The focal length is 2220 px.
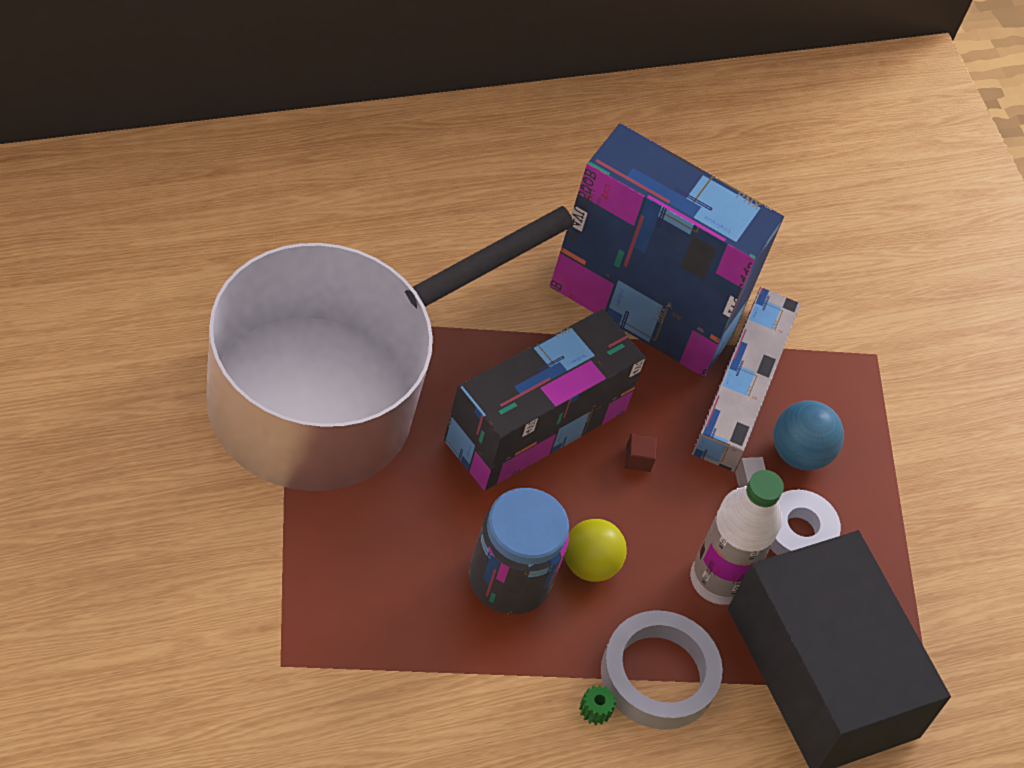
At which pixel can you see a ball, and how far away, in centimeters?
(595, 550), 198.7 centimeters

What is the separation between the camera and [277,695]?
6.284ft

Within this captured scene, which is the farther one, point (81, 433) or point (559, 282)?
point (559, 282)

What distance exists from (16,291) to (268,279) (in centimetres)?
24.5

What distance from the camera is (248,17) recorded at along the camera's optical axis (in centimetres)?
214.3

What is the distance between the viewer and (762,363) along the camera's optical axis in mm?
2150

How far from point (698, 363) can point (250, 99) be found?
526mm

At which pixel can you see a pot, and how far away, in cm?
[330, 356], 211.4 cm

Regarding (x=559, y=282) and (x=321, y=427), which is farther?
(x=559, y=282)

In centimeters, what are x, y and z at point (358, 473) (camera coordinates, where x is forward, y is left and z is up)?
(203.0, 14.0, -8.2)

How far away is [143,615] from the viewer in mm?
1936

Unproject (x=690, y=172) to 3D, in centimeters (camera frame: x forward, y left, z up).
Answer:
(206.3, -16.6, 19.6)

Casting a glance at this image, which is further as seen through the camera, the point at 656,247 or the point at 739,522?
the point at 656,247

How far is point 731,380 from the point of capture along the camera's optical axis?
2.132 meters

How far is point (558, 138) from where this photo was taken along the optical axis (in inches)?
91.26

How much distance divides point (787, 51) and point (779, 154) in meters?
0.150

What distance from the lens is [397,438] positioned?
2.031 m

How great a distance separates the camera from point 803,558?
1977mm

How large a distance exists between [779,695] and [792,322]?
396mm
